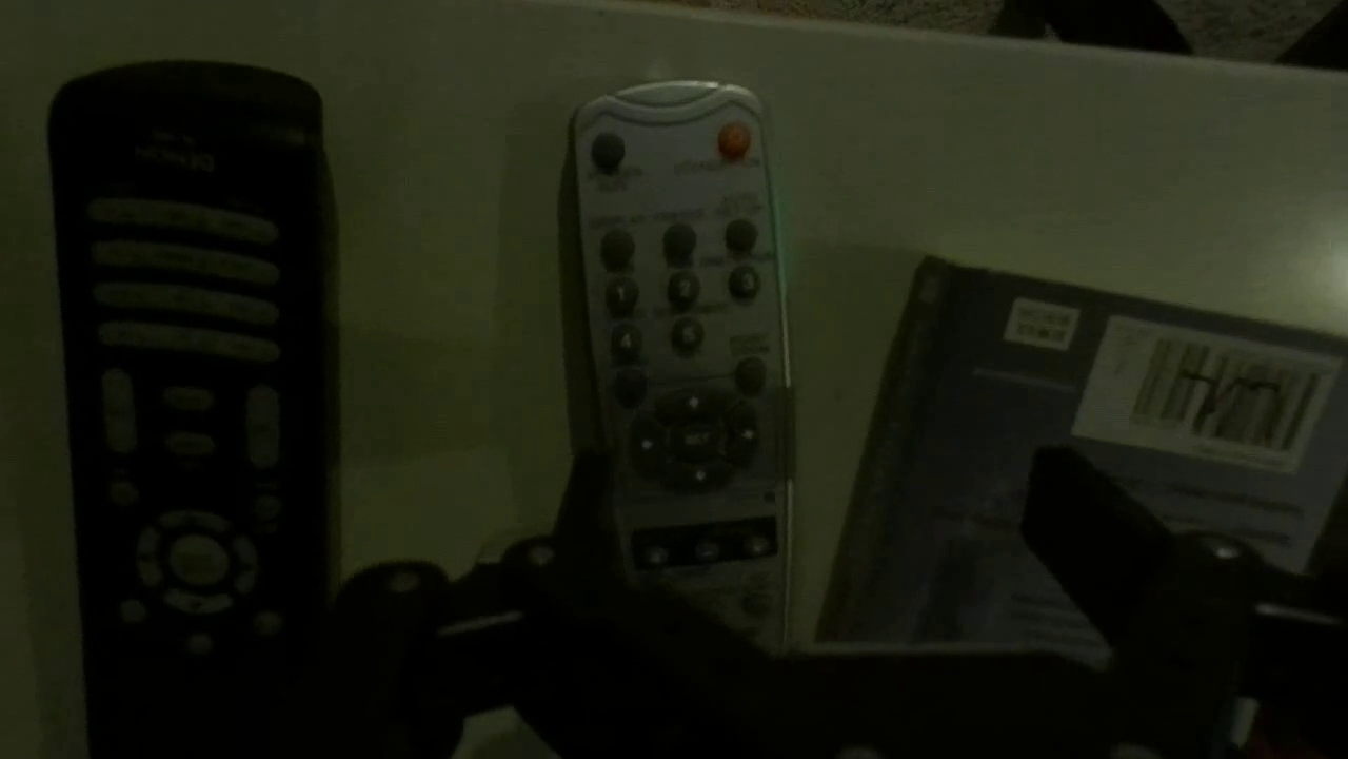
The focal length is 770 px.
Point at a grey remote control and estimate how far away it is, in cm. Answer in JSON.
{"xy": [691, 365], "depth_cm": 16.6}
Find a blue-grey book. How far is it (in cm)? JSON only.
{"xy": [1011, 410], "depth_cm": 16.9}
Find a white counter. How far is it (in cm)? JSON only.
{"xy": [453, 316], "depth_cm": 17.4}
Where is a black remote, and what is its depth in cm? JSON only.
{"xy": [201, 402], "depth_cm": 15.9}
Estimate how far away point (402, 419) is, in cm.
17.8
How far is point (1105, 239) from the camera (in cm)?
18.6
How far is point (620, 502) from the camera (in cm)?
17.3
